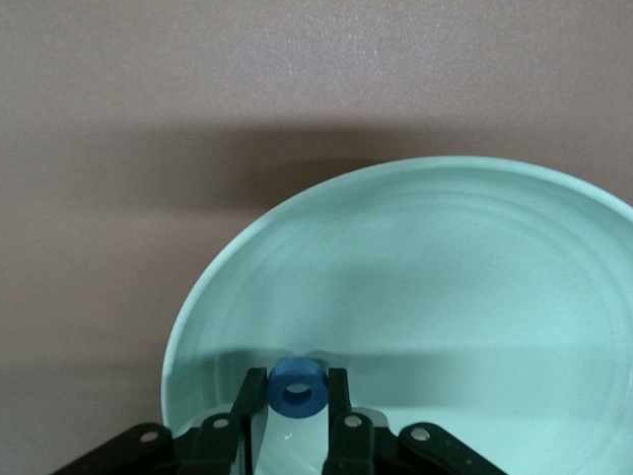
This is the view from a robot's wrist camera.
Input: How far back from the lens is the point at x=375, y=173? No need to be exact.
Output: Roughly 11 cm from the viewpoint.
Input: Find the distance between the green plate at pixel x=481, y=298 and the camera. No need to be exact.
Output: Close to 15 cm.
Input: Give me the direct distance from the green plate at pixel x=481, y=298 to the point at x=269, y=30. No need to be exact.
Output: Roughly 12 cm in a straight line.
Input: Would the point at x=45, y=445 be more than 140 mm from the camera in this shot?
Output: Yes.
